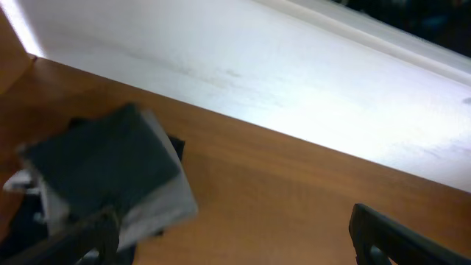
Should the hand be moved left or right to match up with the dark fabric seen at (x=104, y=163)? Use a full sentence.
Relative to my fingers, the dark fabric seen at (x=104, y=163) is on my left.
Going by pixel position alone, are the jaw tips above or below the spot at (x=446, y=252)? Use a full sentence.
The jaw tips appear above the spot at (x=446, y=252) in the frame.
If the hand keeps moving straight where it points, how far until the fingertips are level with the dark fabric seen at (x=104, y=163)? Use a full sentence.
For the fingertips to be even with the dark fabric seen at (x=104, y=163), the arm must advance 30.2 centimeters.
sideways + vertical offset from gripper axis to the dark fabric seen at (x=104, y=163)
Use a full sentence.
The in-plane displacement from the gripper axis to the dark fabric seen at (x=104, y=163) amounts to 24.7 centimeters to the left and 17.4 centimeters down.
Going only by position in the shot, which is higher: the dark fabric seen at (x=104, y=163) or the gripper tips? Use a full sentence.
The dark fabric seen at (x=104, y=163) is higher in the shot.
